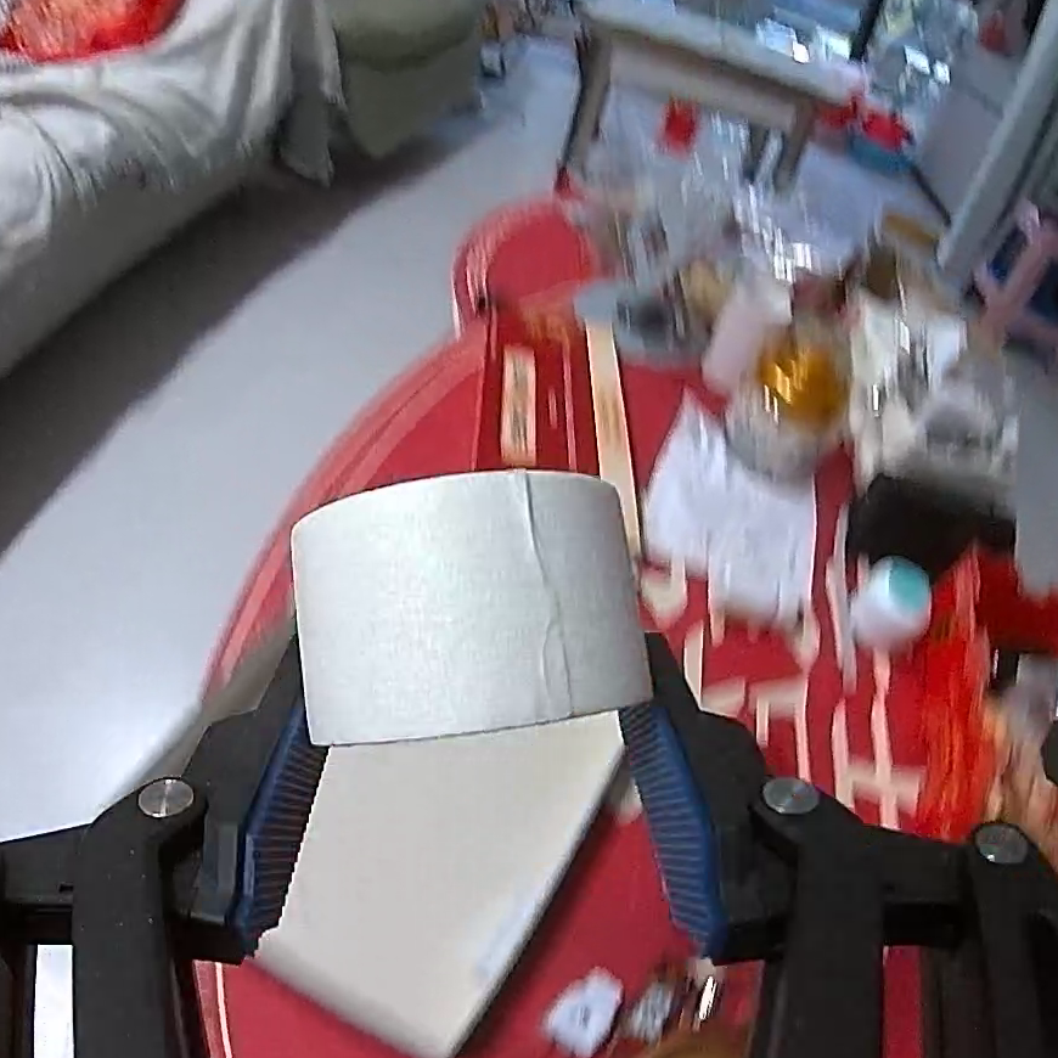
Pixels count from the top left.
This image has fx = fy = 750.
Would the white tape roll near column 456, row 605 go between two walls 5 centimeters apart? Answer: Yep
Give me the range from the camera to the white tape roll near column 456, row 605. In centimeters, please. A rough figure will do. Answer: 8
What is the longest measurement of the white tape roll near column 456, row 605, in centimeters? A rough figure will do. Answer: 4
